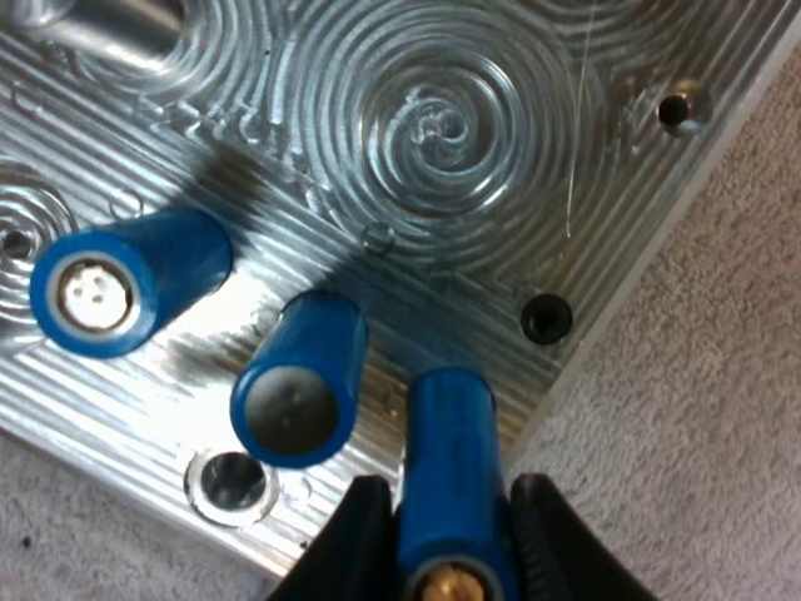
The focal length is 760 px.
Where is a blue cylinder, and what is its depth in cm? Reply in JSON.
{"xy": [109, 284], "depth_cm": 10.6}
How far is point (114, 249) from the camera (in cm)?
10.5
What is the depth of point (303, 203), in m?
0.145
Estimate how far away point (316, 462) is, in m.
0.112
